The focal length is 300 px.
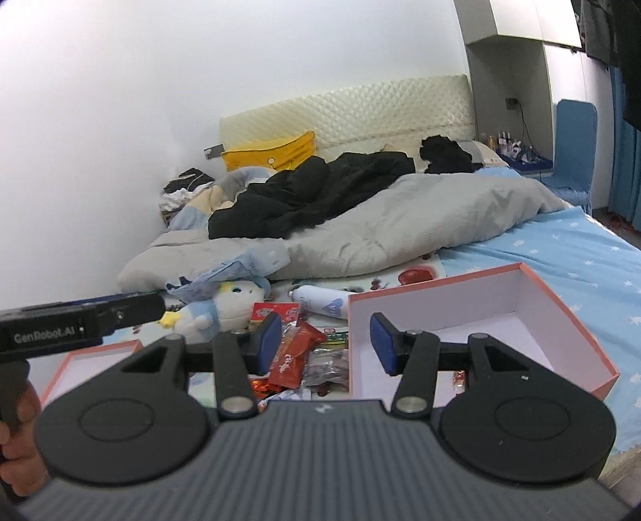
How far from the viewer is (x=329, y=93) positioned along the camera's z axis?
5.965 ft

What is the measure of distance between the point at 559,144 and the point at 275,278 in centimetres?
185.2

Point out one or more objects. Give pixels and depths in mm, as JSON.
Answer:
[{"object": "big box", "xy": [552, 304], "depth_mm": 363}, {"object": "bed", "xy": [561, 249], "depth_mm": 623}]

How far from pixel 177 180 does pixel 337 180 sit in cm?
152.0

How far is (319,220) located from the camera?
0.915 meters

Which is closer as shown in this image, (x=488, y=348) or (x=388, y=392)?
(x=488, y=348)

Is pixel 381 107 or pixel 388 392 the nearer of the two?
pixel 388 392

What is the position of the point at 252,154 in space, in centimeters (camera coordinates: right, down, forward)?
(-48.7, -63.0, 188.1)

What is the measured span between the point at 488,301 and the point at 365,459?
0.551 meters

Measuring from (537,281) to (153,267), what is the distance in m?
1.037

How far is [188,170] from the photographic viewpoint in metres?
2.150

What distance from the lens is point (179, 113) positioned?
196.4 centimetres

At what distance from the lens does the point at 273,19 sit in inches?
64.03

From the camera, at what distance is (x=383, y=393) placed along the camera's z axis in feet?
1.417

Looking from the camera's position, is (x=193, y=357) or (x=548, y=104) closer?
(x=193, y=357)

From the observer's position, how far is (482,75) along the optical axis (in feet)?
5.351

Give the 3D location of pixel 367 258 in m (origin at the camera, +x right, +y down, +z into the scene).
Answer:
(0.105, 0.024, 0.736)

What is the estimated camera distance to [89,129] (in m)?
1.155
